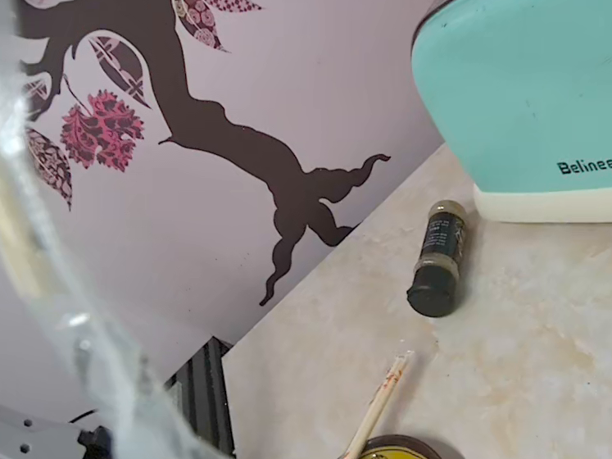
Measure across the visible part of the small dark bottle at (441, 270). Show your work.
True span ≈ 11.4 cm
Opposite edges: (428, 317), (460, 204)
Span in pixels = √((460 - 428)² + (317 - 204)²) = 117 px
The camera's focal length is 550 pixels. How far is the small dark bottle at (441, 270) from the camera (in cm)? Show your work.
Distance = focal length × true span / span in pixels = 550 × 11.4 / 117 = 53.6 cm
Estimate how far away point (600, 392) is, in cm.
35.5
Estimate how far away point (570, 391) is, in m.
0.37
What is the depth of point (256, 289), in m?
0.75
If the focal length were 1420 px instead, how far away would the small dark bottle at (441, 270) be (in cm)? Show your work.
Distance = focal length × true span / span in pixels = 1420 × 11.4 / 117 = 138.4 cm
